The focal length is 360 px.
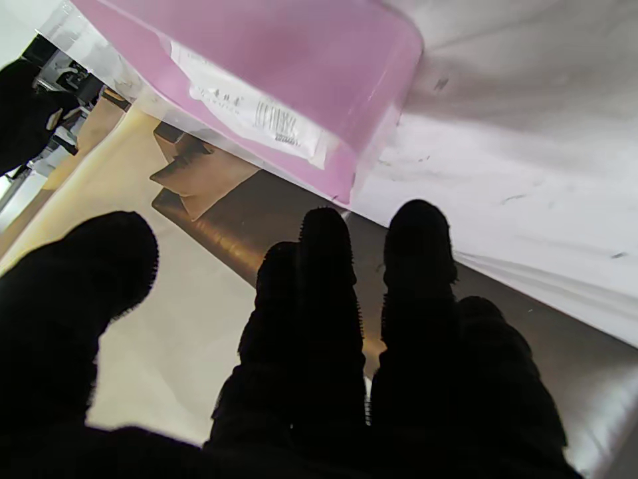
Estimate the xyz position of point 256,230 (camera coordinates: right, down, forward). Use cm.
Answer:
(-10.3, -1.5, 60.6)

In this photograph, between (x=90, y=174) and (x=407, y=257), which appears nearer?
(x=407, y=257)

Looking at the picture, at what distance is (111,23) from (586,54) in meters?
0.222

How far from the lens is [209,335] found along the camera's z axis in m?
0.547

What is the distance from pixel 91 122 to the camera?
96.3cm

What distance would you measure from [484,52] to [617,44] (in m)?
0.044

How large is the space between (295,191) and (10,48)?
3.209 ft

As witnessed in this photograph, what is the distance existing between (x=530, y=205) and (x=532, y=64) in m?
0.116

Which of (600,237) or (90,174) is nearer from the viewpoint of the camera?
(600,237)

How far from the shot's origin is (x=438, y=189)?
0.938 ft

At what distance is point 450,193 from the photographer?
11.10 inches

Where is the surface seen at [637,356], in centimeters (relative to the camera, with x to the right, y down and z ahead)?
(32.0, 11.7, 35.3)

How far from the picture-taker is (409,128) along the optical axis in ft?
0.742

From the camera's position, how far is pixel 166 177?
0.753 meters

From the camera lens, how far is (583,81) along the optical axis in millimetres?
126

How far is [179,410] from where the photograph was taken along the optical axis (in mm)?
508

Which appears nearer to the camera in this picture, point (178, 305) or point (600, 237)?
point (600, 237)
